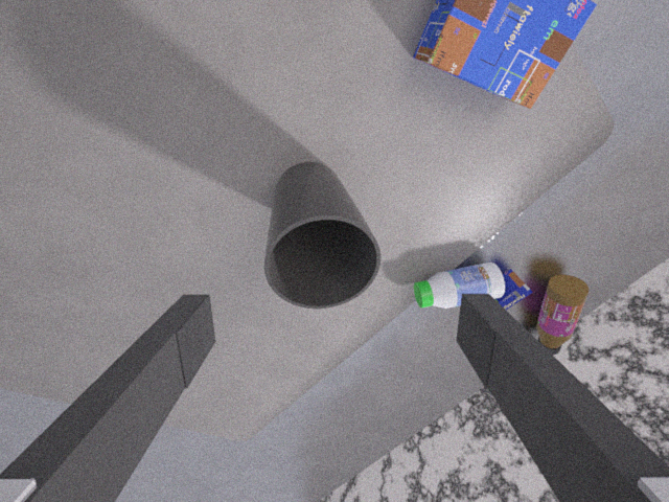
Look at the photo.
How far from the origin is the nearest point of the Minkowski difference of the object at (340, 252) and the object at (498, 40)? 4 in.
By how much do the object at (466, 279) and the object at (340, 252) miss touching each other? 5 in.
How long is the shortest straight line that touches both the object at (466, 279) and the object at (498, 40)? 7 in.
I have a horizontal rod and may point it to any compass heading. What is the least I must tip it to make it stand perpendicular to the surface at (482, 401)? 0 degrees.
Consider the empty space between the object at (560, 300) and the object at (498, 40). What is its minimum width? 10 in.
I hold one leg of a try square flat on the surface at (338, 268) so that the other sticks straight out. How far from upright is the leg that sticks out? 86 degrees.
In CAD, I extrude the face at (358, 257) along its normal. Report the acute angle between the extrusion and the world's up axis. 86 degrees.
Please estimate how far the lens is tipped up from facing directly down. 37 degrees.
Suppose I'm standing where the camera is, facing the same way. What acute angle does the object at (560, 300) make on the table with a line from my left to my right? 79 degrees.
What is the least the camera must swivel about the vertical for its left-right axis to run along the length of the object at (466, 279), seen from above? 7 degrees.
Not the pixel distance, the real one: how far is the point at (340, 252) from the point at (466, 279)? 7 in.
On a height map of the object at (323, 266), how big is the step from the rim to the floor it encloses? 4 in.
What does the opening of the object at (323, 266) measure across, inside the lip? 3 in.
